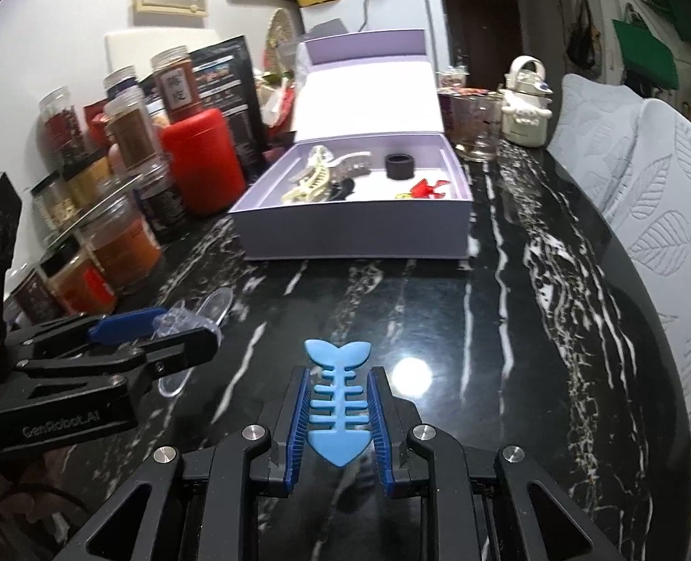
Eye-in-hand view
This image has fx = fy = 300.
Tell me the distance between the camera and the light-blue fishbone clip at (337,406). In centimetres, please.
Answer:
10.9
How far from the camera would you say the open lavender box at (354,237) is (centimetres)?
Answer:
26.0
Can you tell if the spot at pixel (526,275) is closer to the camera than the white ceramic pot at (526,107)? Reply YES or NO.
Answer:
YES
Find out if the spot at pixel (184,98) is farther than 20 cm from the camera
Reply YES or NO.
Answer:
YES
